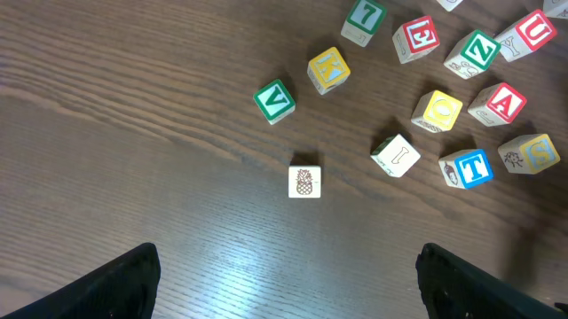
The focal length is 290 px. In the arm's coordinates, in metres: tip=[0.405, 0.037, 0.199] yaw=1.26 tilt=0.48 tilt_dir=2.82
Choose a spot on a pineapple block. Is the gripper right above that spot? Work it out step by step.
Pineapple block: pixel (304, 175)
Going straight down, the gripper lands at: (283, 197)
Offset right in the picture ~ 0.019 m
Offset up in the picture ~ 0.024 m
Picture right, in the arm's axes = (cos(yaw), sin(yaw)) = (cos(1.26), sin(1.26)) = (0.306, 0.952)
Picture up, in the arm's axes = (-sin(yaw), cos(yaw)) = (-0.952, 0.306)
Move = offset right * picture right + offset up * picture up = 0.019 * (0.306, 0.952) + 0.024 * (-0.952, 0.306) = (-0.017, 0.025) m
New position = tip + move = (0.405, 0.037) + (-0.017, 0.025) = (0.388, 0.062) m
Length of the move = sqrt((-0.017)**2 + 0.025**2) = 0.030 m
Lined up (within 0.02 m)? 0.030 >= 0.02, so no
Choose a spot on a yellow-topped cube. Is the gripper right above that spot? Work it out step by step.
Yellow-topped cube: pixel (328, 69)
Going straight down, the gripper lands at: (283, 197)
Offset right in the picture ~ 0.040 m
Offset up in the picture ~ 0.124 m
Picture right, in the arm's axes = (cos(yaw), sin(yaw)) = (cos(1.26), sin(1.26)) = (0.306, 0.952)
Picture up, in the arm's axes = (-sin(yaw), cos(yaw)) = (-0.952, 0.306)
Move = offset right * picture right + offset up * picture up = 0.040 * (0.306, 0.952) + 0.124 * (-0.952, 0.306) = (-0.106, 0.076) m
New position = tip + move = (0.405, 0.037) + (-0.106, 0.076) = (0.299, 0.113) m
Length of the move = sqrt((-0.106)**2 + 0.076**2) = 0.130 m
Lined up (within 0.02 m)? 0.130 >= 0.02, so no
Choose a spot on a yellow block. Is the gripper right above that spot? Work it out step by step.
Yellow block: pixel (445, 106)
Going straight down, the gripper lands at: (283, 197)
Offset right in the picture ~ 0.151 m
Offset up in the picture ~ 0.090 m
Picture right, in the arm's axes = (cos(yaw), sin(yaw)) = (cos(1.26), sin(1.26)) = (0.306, 0.952)
Picture up, in the arm's axes = (-sin(yaw), cos(yaw)) = (-0.952, 0.306)
Move = offset right * picture right + offset up * picture up = 0.151 * (0.306, 0.952) + 0.090 * (-0.952, 0.306) = (-0.039, 0.171) m
New position = tip + move = (0.405, 0.037) + (-0.039, 0.171) = (0.366, 0.208) m
Length of the move = sqrt((-0.039)**2 + 0.171**2) = 0.175 m
Lined up (within 0.02 m)? 0.175 >= 0.02, so no
